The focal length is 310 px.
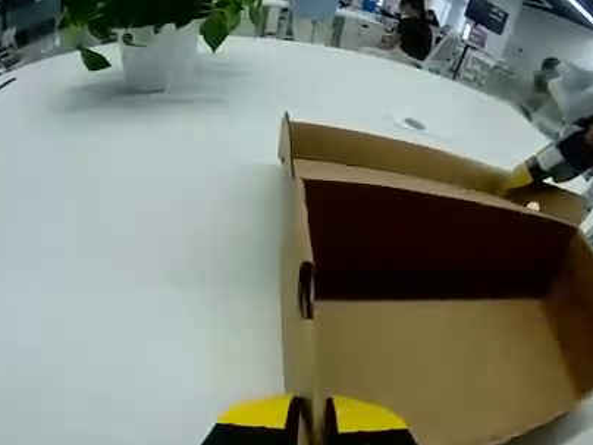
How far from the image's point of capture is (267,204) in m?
0.294

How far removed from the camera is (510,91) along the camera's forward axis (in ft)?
7.628

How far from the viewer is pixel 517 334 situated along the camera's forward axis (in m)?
0.203

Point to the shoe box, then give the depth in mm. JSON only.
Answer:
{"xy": [446, 356], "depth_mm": 185}

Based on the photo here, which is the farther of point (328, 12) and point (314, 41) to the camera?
point (314, 41)

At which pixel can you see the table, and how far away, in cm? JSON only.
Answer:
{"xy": [50, 284], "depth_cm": 19.4}

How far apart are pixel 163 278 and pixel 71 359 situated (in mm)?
97

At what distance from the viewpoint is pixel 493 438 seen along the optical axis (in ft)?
0.458

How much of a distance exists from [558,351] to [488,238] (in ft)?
0.471

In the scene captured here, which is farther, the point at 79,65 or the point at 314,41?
the point at 314,41

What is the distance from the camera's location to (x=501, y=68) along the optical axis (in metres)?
2.177

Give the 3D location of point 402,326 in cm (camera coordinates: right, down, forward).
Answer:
(7.4, 7.2, 19.9)

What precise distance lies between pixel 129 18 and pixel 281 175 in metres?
0.337

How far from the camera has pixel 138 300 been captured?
0.661 feet

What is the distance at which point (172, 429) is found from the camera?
0.143m

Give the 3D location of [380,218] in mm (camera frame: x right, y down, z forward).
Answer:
(52, -3, 188)

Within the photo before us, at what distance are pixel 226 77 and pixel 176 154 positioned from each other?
296mm

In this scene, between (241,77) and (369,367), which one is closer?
(369,367)

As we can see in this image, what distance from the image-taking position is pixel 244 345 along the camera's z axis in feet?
0.627
